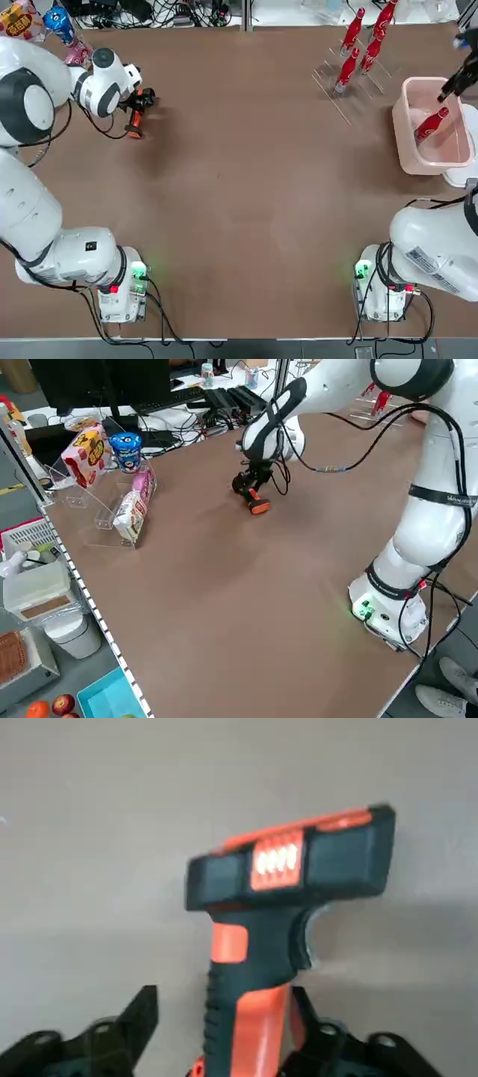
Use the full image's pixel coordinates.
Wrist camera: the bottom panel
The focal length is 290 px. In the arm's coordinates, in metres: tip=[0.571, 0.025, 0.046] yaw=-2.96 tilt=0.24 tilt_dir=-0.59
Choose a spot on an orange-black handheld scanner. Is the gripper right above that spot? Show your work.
Orange-black handheld scanner: at (288, 891)
Where the gripper would land: (225, 995)
Error right in the image ≈ 0.035 m
Error up in the image ≈ 0.053 m
Image right, in the arm's axes = (cos(yaw), sin(yaw)) = (cos(-2.96), sin(-2.96)) = (-0.984, -0.181)
Image up, in the arm's axes = (-sin(yaw), cos(yaw)) = (0.181, -0.984)
Move = error right · image right + error up · image up = 0.035 · (-0.984, -0.181) + 0.053 · (0.181, -0.984) = (-0.025, -0.058) m
New position = tip + move = (0.571, 0.025) + (-0.025, -0.058) = (0.546, -0.033) m
Length of the move = √((-0.025)² + (-0.058)²) = 0.063 m
Lined up (within 0.02 m)? 0.063 ≥ 0.02, so no
